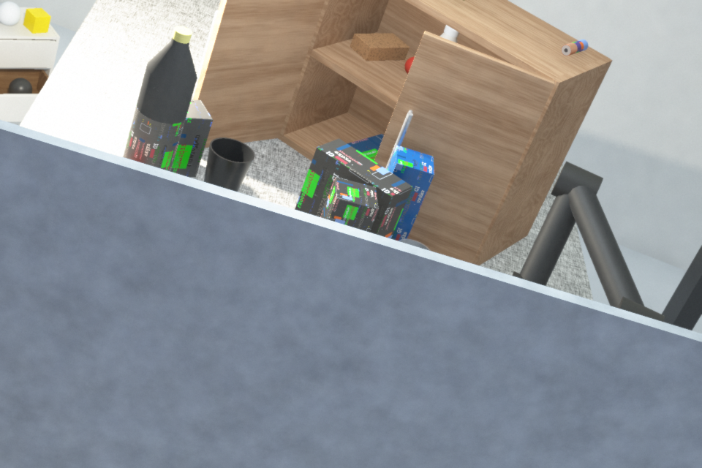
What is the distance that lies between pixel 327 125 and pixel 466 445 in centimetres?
105.9

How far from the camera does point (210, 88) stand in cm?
225.7

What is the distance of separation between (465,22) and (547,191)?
0.420 metres

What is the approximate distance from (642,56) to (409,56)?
2.001 metres

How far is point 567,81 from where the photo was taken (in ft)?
6.954

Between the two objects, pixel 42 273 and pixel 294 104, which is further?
pixel 294 104

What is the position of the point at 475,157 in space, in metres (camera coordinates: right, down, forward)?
(0.224, -0.138, 2.173)

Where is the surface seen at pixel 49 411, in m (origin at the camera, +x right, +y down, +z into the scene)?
(-0.418, 0.246, 1.674)

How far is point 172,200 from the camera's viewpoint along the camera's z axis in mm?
1486

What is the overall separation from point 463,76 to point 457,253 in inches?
14.01

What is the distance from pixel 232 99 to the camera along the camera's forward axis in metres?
2.315

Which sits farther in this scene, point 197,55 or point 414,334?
point 197,55

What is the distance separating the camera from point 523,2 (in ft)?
13.939

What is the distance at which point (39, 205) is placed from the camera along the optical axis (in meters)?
1.498

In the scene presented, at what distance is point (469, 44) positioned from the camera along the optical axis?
7.989 feet

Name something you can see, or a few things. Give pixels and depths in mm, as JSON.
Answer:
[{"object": "box", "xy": [379, 47], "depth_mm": 2407}, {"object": "battery", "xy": [574, 47], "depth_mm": 2208}]

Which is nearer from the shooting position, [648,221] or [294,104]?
[294,104]

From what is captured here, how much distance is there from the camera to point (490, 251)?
233.0cm
